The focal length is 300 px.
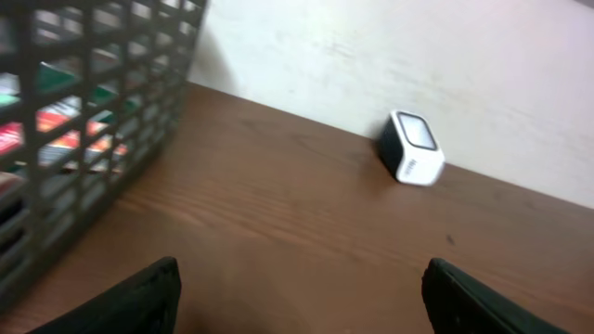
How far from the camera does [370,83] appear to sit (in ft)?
1.88

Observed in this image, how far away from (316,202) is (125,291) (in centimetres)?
33.8

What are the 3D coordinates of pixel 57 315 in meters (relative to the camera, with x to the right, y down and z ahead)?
(-0.165, 0.101, 0.203)

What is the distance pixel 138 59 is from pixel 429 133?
0.48 meters

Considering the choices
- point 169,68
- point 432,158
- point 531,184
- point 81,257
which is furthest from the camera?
point 531,184

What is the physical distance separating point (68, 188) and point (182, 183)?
0.16 meters

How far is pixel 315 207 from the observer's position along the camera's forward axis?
39.1cm

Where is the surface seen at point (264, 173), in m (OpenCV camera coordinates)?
(-0.049, 0.008, 0.415)

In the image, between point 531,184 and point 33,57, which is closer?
point 33,57

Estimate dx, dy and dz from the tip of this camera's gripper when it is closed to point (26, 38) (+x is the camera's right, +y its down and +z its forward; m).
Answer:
(-0.107, -0.084, 0.022)

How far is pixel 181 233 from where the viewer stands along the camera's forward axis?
0.955 feet

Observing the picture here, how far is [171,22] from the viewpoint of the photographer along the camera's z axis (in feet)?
0.79

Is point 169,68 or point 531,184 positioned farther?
point 531,184

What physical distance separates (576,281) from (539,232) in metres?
0.11

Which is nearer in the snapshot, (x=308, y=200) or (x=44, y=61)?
(x=44, y=61)

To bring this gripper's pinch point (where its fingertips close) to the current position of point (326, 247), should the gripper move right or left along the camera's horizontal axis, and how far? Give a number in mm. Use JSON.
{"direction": "right", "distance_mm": 31}

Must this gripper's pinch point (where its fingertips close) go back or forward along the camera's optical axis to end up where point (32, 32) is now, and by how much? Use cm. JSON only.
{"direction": "forward", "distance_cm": 2.4}

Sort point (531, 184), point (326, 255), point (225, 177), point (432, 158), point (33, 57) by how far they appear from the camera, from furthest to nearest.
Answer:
point (531, 184), point (432, 158), point (225, 177), point (326, 255), point (33, 57)

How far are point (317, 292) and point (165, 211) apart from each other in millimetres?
172

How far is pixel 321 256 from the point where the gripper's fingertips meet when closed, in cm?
24.2

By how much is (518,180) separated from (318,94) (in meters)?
0.52

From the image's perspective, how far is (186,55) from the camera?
29.9 cm

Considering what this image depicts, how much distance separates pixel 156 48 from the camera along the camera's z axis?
231 millimetres

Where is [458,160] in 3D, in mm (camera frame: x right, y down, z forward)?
(356, -16, 670)

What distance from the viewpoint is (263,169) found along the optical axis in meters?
0.42

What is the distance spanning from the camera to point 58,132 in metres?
0.16

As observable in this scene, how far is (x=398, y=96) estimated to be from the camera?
0.59m
